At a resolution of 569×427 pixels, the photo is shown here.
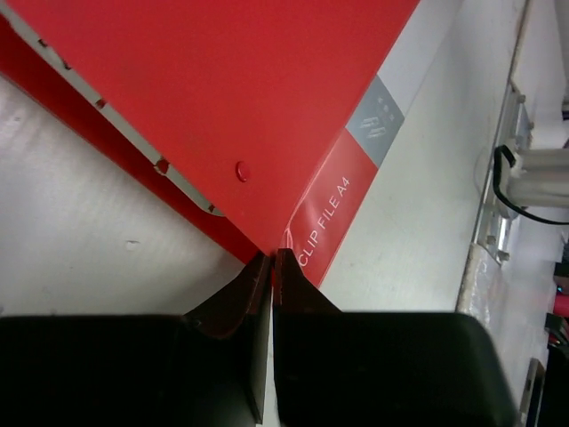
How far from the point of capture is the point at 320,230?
0.167 metres

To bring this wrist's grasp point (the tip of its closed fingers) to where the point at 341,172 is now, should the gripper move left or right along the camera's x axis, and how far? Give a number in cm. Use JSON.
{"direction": "right", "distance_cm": 3.4}

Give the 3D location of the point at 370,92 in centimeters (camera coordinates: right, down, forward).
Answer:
(4.8, -7.0, 19.8)

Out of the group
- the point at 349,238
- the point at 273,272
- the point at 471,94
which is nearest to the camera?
the point at 273,272

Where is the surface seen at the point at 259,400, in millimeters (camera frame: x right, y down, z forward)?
(-6, 39, 71)

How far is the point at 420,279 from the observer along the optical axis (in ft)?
0.915

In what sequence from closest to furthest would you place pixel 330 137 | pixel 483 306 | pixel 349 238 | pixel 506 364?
pixel 330 137 → pixel 349 238 → pixel 483 306 → pixel 506 364

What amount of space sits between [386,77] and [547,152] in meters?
0.279

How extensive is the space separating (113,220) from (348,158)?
11.7 centimetres

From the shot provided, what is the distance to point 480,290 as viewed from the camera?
38.3 cm

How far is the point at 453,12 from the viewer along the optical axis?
0.941ft

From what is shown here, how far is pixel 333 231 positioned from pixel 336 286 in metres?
0.037

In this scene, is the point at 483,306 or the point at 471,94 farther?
the point at 483,306

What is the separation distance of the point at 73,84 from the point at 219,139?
46 mm

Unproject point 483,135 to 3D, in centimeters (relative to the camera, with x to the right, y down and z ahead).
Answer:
(21.1, -8.4, 36.6)

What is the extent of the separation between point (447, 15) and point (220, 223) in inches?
10.66

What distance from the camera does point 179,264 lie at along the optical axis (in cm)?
12.3

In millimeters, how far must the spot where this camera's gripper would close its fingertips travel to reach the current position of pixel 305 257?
18

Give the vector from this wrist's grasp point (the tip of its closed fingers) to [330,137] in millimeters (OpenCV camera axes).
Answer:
(27, -53, 17)

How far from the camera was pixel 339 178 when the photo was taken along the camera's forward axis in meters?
0.175

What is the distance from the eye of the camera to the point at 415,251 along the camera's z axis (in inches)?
10.50

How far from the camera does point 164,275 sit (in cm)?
11.9

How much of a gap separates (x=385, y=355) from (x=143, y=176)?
4.09 inches

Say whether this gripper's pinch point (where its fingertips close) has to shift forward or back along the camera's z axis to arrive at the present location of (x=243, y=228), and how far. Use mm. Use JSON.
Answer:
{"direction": "back", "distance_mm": 19}

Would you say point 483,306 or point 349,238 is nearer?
point 349,238

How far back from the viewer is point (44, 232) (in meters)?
0.094

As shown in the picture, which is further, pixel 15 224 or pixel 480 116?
pixel 480 116
